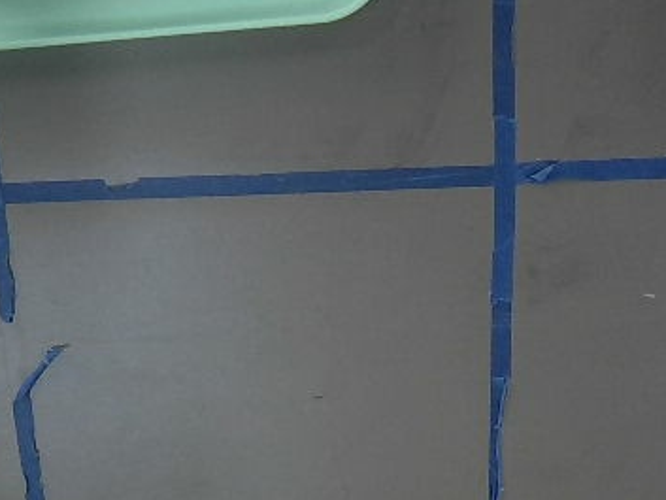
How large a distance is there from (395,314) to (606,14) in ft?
0.553

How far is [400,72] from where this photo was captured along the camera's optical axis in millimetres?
409

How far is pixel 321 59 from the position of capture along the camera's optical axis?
1.342 ft

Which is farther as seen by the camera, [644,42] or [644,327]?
[644,327]

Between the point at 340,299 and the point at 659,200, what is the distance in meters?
0.160

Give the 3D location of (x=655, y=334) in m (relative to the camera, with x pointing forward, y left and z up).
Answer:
(0.431, -0.161, -0.042)

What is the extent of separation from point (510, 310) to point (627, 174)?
0.085 metres

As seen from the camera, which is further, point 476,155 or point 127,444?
point 127,444

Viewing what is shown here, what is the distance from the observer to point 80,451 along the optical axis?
45.0cm

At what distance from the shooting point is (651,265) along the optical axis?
1.392ft

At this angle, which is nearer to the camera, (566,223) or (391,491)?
(566,223)

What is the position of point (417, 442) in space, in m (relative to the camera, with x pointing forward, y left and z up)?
(0.445, -0.044, -0.099)

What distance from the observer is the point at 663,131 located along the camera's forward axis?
0.412 meters

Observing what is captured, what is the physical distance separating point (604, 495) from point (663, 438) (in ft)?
0.139

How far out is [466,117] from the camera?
41.3cm

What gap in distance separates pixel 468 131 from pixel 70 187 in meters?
0.190

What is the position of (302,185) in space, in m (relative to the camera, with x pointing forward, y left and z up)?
(0.420, 0.014, 0.030)

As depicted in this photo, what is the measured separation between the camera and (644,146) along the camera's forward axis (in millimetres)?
413

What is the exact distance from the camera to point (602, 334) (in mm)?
432

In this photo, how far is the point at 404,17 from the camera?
0.405 m

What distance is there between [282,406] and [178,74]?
16.9 cm
